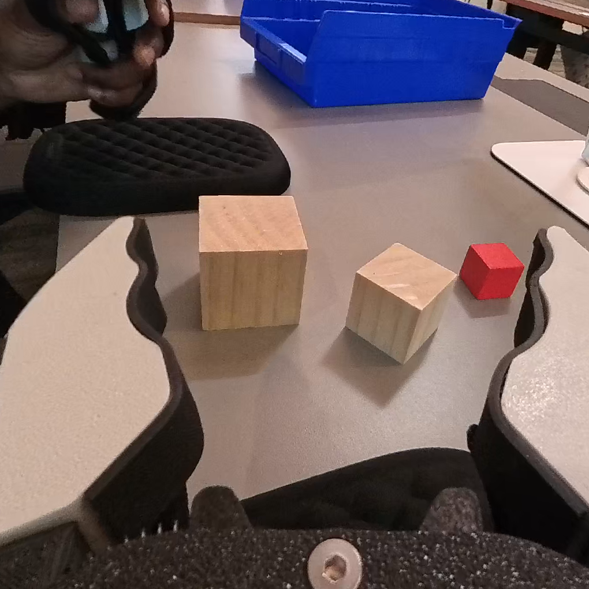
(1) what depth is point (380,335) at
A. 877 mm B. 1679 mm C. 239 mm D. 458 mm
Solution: C
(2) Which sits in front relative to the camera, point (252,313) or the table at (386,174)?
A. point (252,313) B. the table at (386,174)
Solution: A
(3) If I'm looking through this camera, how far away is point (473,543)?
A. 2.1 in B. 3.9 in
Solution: A
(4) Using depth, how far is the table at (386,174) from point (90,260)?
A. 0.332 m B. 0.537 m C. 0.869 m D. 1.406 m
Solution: A
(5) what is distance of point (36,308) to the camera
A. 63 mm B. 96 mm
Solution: B
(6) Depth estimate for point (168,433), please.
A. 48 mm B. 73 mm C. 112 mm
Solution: B
